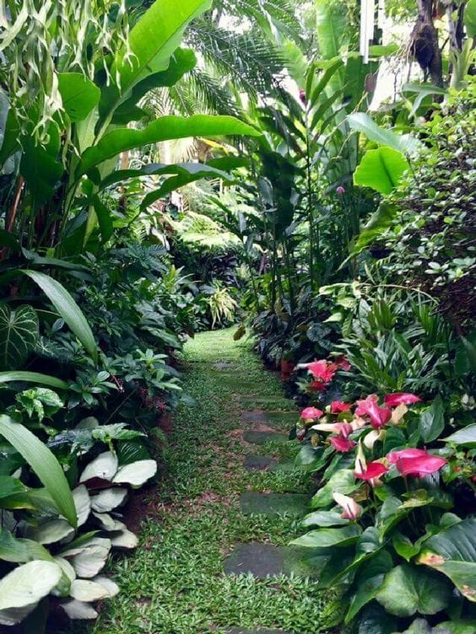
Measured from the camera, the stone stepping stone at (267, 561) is 7.7 feet away.
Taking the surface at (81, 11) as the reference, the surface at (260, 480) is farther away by 3.4 feet.
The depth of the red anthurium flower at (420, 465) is 6.5 feet.
